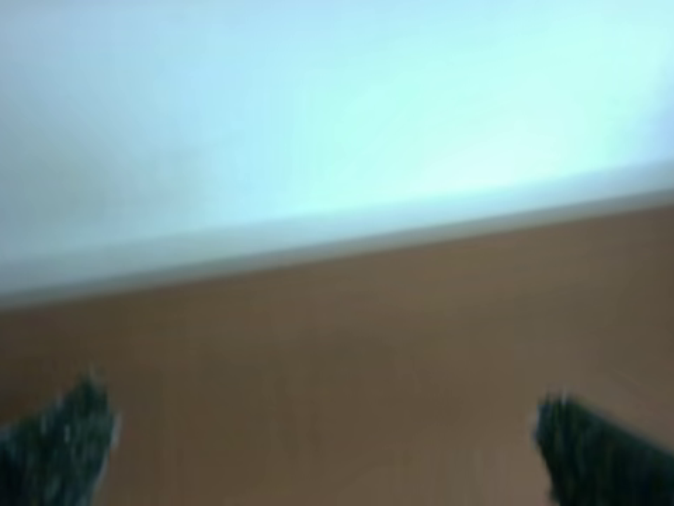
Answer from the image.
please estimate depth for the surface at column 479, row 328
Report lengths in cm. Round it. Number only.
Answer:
54
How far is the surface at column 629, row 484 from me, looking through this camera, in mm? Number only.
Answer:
71
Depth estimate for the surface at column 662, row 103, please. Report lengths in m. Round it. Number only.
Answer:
0.62
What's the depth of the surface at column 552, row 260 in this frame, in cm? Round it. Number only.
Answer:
61
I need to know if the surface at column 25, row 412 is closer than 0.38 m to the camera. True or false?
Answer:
False
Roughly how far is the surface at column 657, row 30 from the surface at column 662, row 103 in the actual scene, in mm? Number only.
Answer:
116
